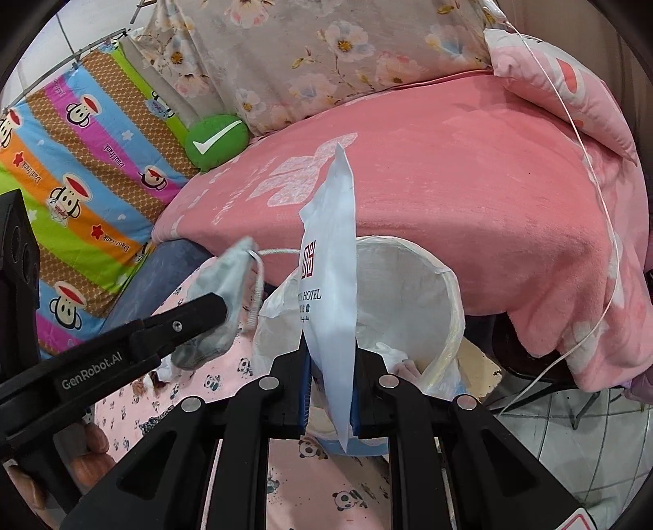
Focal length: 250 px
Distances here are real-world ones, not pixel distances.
Distance (the point at (329, 383), the point at (359, 364)): 12 millimeters
camera-to-point at (359, 364) distance: 84 millimeters
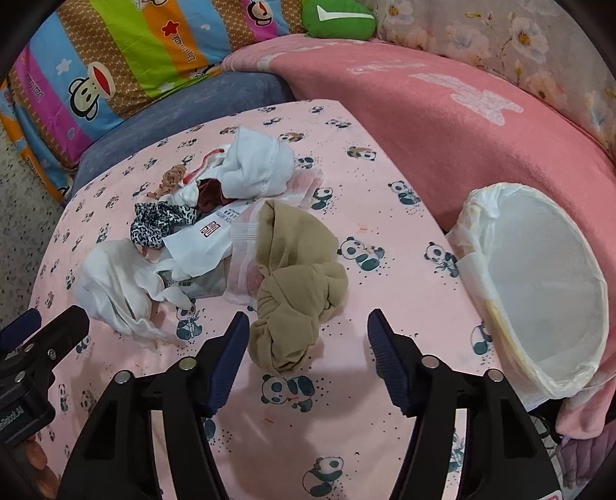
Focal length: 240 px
Distance (the point at (154, 257), the point at (108, 299)): 85 millimeters
camera-to-point at (449, 369) distance: 68 millimeters
